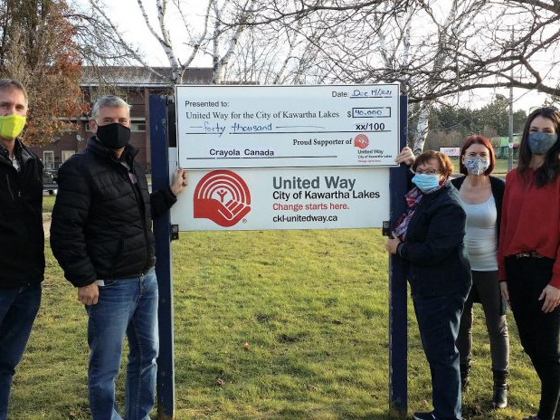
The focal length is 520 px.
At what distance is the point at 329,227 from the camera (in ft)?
11.5

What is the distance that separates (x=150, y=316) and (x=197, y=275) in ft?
14.7

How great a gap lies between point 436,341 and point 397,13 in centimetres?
386

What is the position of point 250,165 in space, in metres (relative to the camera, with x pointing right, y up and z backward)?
(-0.20, 0.29, -3.41)

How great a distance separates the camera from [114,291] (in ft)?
9.39

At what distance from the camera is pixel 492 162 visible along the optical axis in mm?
3617

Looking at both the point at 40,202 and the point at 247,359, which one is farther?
the point at 247,359

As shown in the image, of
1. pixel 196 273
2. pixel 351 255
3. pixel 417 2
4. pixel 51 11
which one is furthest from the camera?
pixel 51 11

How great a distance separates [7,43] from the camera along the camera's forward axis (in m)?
14.9

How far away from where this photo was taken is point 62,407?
12.3 feet

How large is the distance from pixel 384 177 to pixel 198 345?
8.42ft

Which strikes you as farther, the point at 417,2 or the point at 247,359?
the point at 417,2

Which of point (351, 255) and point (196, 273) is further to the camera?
point (351, 255)

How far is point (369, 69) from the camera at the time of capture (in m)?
5.97

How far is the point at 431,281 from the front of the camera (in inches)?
124

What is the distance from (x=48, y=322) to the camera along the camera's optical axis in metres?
5.60

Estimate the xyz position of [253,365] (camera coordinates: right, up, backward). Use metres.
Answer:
(-0.23, -1.36, -4.55)

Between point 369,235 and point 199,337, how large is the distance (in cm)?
691

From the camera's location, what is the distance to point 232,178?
3435 mm

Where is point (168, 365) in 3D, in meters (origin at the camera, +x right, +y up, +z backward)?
(-0.76, -1.06, -3.54)

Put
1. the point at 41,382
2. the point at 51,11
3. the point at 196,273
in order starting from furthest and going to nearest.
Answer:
the point at 51,11 > the point at 196,273 > the point at 41,382

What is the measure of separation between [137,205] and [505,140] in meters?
40.2

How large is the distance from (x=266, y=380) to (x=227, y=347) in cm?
82
